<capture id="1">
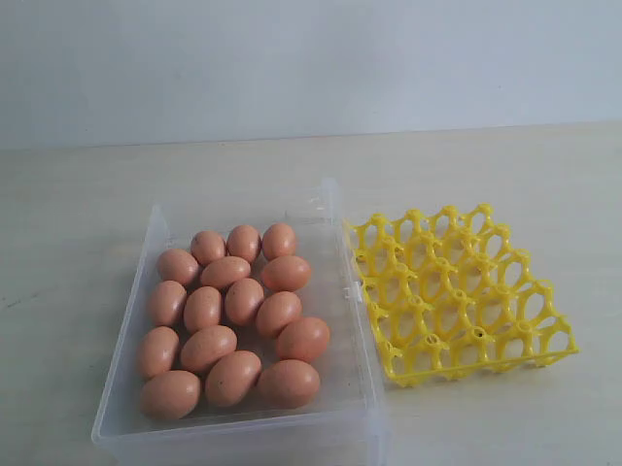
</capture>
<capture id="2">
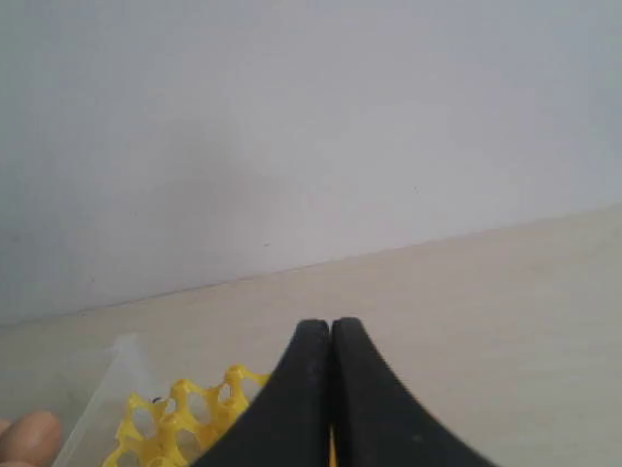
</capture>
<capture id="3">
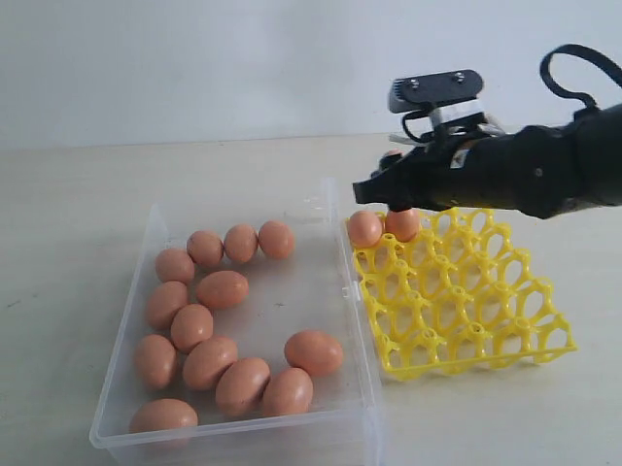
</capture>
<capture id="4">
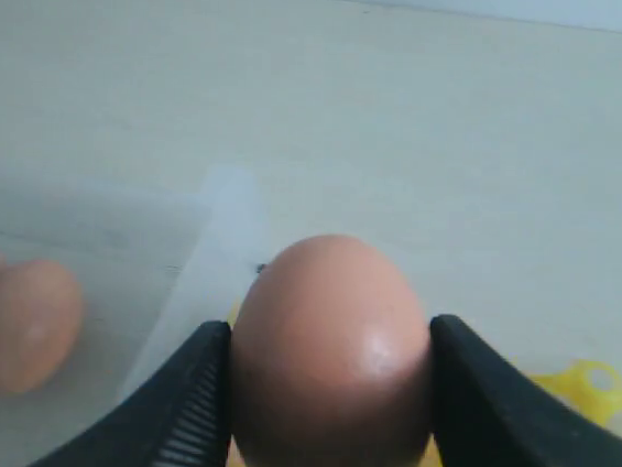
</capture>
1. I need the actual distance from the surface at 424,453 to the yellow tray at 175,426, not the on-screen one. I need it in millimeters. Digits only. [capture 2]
390
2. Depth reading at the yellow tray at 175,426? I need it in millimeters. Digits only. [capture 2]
423
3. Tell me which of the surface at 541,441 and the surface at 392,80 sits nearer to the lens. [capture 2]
surface at 541,441
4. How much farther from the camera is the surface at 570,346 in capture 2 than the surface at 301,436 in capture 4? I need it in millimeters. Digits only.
380
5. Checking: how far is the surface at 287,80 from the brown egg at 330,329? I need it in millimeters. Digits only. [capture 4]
294
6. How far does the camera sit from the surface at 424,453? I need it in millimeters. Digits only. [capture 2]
70
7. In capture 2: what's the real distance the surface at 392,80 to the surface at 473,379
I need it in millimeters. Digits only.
356
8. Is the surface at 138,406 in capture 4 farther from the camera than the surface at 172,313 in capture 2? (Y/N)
N
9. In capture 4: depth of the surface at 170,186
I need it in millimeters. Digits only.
320
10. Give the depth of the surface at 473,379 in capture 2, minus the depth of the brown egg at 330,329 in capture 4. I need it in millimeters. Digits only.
363
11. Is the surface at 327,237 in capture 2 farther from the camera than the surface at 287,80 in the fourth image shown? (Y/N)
Y
